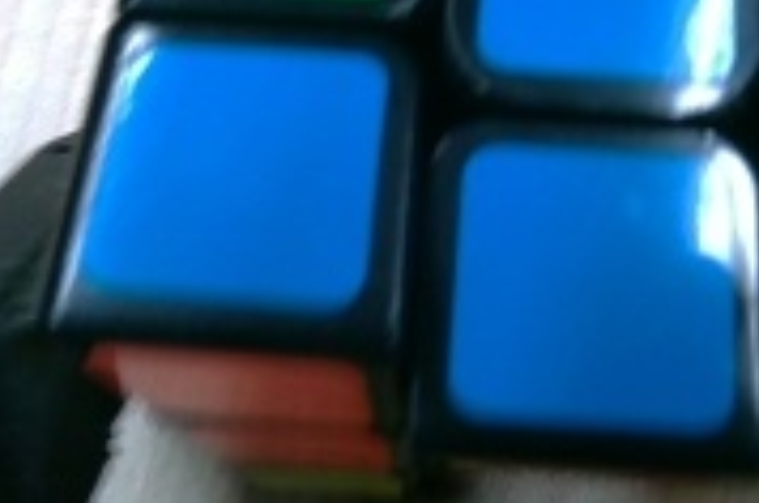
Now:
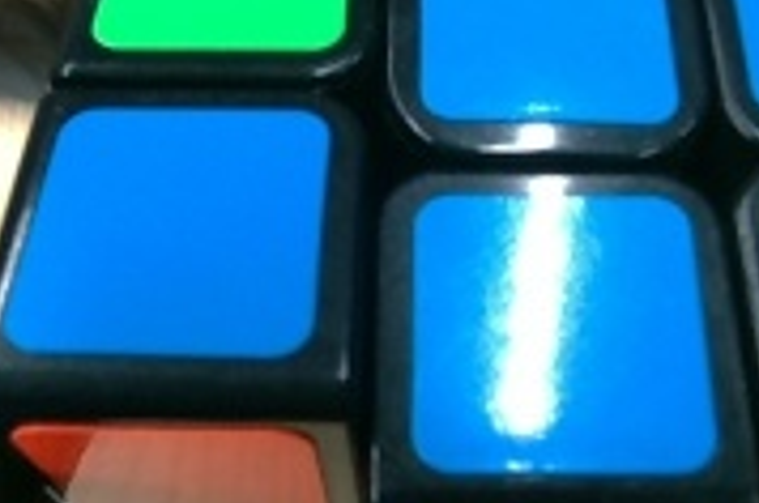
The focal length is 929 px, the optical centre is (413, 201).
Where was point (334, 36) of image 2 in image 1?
moved
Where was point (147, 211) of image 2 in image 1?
moved
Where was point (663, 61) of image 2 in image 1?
moved
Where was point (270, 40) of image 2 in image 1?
moved
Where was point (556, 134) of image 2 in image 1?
moved
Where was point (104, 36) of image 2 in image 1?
moved
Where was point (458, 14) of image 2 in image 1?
moved
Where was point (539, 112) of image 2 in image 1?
moved
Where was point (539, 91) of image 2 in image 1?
moved
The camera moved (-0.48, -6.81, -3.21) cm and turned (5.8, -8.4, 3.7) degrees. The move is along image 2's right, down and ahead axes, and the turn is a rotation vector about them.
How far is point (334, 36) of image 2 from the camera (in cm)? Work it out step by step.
Same point in image 1: it moved, so can't triangulate
Depth ≈ 6.7 cm
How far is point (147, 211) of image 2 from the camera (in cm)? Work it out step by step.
Same point in image 1: it moved, so can't triangulate
Depth ≈ 6.0 cm
